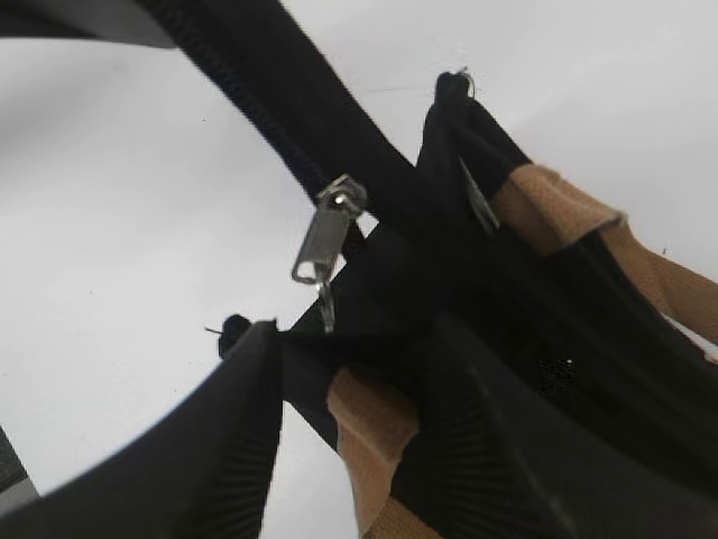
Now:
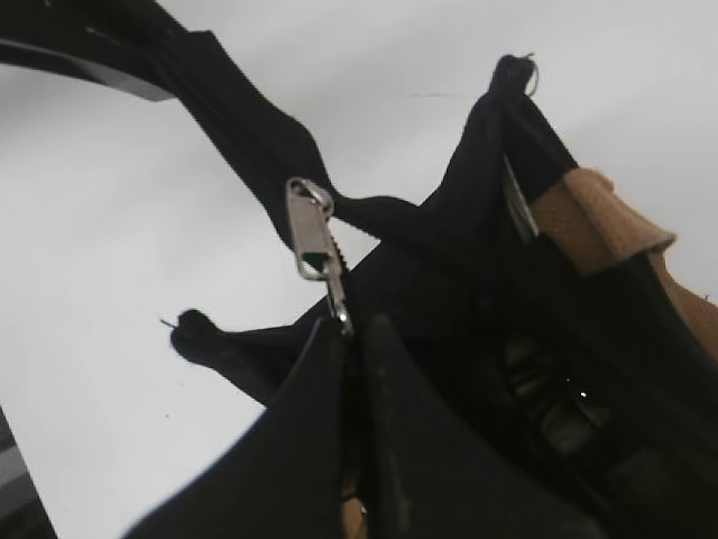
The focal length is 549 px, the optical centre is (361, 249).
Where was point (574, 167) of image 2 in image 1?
[520, 165]
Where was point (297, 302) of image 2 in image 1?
[298, 312]
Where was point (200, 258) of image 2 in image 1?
[201, 280]
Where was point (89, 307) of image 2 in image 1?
[101, 338]
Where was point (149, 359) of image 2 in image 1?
[163, 381]
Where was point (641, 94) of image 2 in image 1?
[602, 78]
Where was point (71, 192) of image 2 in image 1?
[72, 231]
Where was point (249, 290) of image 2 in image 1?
[251, 305]
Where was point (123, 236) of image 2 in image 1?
[126, 267]
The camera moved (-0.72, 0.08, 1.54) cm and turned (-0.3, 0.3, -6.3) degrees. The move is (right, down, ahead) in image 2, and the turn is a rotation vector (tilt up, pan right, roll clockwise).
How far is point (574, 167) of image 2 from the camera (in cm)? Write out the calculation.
Match in image 1: (520, 165)
Lens distortion: small
With the camera's turn undone = (520, 165) rotated by (0.3, -0.3, 6.3) degrees = (525, 180)
Shift in x = 525 − 574 = -49 px
Pixels from centre = 525 − 361 = 164 px
Depth = (focal length × move right − pixels from centre × move ahead) ÷ shift = (549 × (-0.72) − 164 × 1.54) ÷ (-49) = (-395.28 − 252.56) ÷ (-49) = -647.84 ÷ (-49) = 13.2 cm
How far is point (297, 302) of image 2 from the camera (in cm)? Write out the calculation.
Match in image 1: (298, 312)
Lens distortion: small
With the camera's turn undone = (298, 312) rotated by (0.3, -0.3, 6.3) degrees = (289, 302)
Shift in x = 289 − 297 = -8 px, too small to triangulate
Estimated depth ≈ 32.0 cm
